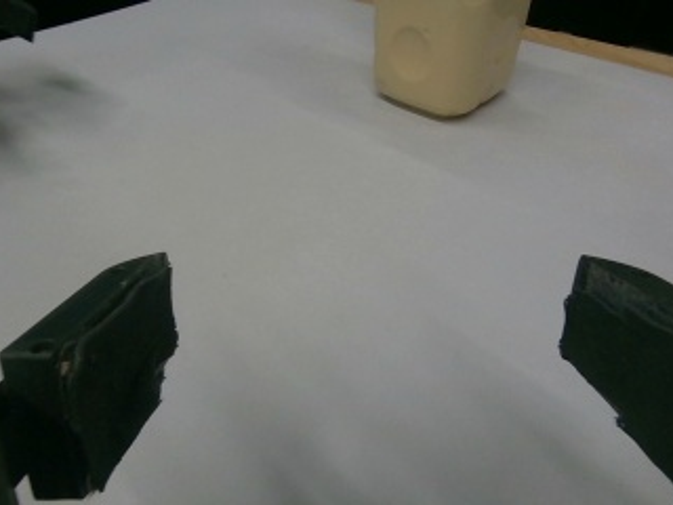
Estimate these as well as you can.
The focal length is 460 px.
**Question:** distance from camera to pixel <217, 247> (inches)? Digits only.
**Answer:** 9.1

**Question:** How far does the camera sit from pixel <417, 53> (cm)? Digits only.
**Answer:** 29.5

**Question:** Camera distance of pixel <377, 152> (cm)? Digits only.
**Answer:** 29.1

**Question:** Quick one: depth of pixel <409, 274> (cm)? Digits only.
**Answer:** 21.5

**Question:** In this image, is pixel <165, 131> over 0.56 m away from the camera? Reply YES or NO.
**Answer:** NO

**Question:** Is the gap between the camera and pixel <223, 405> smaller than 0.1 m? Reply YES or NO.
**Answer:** NO

